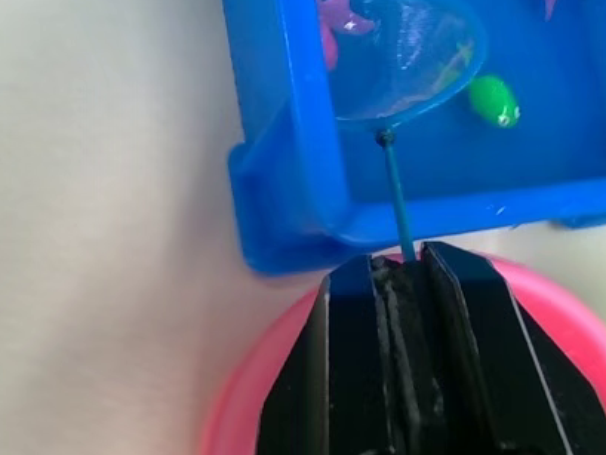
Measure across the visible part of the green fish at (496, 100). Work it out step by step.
Actual span ≈ 1.7 cm
Edge pixels: (480, 117), (509, 87)
Apparent span = √((509 - 480)² + (117 - 87)²) = 42 px
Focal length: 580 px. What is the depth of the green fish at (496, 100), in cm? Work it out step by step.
Distance from the camera = focal length × actual span / apparent span = 580 × 1.7 / 42 = 23.5 cm
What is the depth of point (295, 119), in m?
0.148
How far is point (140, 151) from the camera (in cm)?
19.7
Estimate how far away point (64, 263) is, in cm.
18.2
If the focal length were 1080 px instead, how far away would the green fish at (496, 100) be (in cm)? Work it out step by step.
Distance from the camera = focal length × actual span / apparent span = 1080 × 1.7 / 42 = 43.7 cm
